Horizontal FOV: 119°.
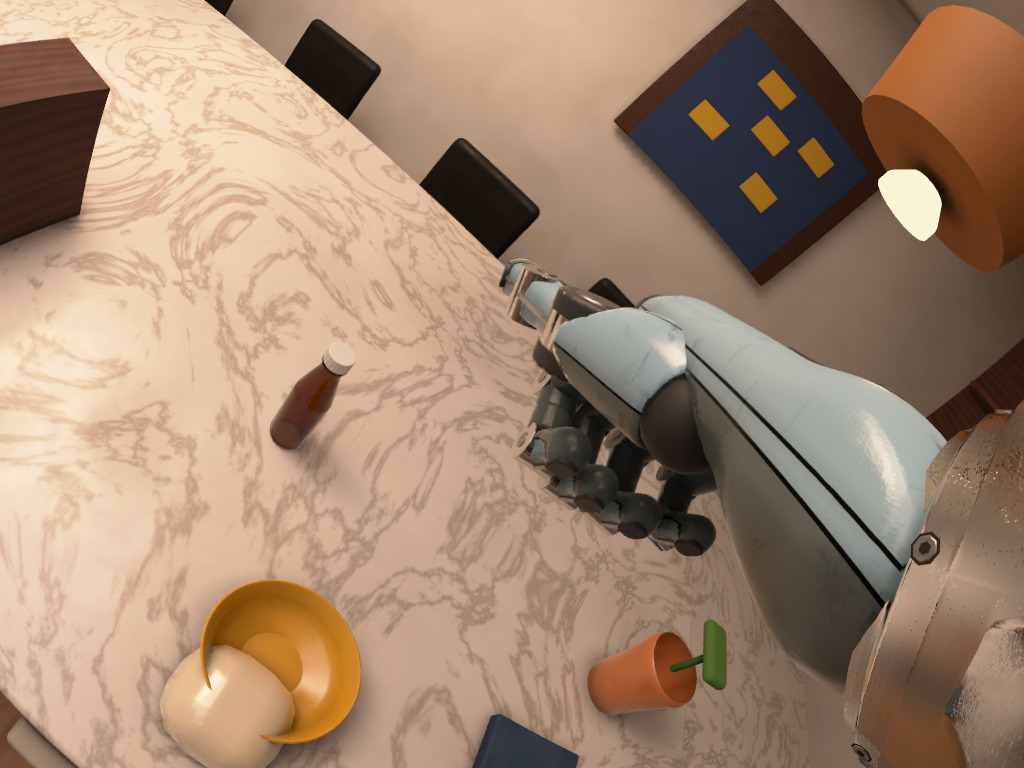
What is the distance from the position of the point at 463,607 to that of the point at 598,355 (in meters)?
0.615

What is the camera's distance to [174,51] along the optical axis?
2.898 ft

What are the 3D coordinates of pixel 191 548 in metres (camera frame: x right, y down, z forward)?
(-0.347, 0.178, 0.432)

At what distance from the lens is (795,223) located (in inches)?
61.53

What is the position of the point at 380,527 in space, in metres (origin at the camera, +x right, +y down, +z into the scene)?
(-0.178, 0.194, 0.628)

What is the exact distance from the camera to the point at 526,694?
60.7cm

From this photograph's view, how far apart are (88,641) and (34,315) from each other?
1.306 feet

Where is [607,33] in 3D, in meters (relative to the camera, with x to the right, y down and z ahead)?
(0.353, -1.295, 1.471)

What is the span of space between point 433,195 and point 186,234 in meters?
1.092

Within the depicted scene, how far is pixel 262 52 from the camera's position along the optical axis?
120.3 centimetres

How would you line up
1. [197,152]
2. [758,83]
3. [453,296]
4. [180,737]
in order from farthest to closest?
[758,83], [453,296], [197,152], [180,737]

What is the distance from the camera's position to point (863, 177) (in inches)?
54.74

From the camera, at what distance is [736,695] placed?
95.7 cm

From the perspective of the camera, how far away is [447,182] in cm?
159.5

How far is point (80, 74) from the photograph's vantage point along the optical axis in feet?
1.198

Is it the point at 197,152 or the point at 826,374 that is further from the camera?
the point at 197,152

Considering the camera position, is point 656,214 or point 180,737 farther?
point 656,214

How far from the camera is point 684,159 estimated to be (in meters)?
1.582

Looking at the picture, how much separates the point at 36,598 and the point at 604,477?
524 mm

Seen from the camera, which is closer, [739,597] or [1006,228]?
[1006,228]

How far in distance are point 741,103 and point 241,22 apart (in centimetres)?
234.1

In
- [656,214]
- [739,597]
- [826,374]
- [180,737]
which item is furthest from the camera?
[656,214]

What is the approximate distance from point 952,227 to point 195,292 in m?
1.080
